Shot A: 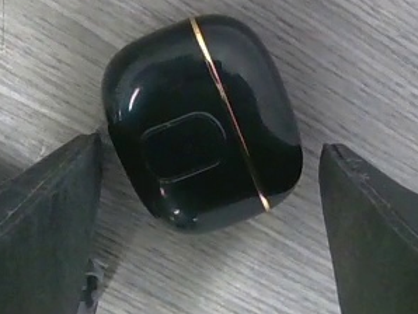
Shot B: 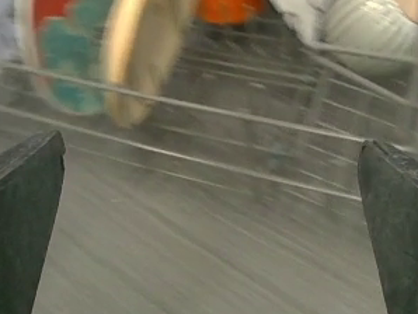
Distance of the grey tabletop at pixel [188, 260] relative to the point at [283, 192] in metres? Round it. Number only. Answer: 0.11
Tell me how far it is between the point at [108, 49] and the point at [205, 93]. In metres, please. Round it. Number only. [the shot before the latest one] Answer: 0.03
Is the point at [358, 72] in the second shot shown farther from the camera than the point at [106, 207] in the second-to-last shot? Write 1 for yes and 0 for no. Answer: 1
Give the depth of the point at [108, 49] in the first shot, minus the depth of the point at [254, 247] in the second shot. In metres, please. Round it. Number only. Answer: -0.36
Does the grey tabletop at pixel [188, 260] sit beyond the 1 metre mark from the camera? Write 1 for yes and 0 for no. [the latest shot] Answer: 0
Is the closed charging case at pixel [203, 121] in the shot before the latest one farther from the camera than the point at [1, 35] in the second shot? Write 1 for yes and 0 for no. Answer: 0
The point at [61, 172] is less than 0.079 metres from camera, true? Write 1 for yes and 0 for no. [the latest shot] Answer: 0
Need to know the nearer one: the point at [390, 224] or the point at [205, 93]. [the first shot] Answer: point at [390, 224]
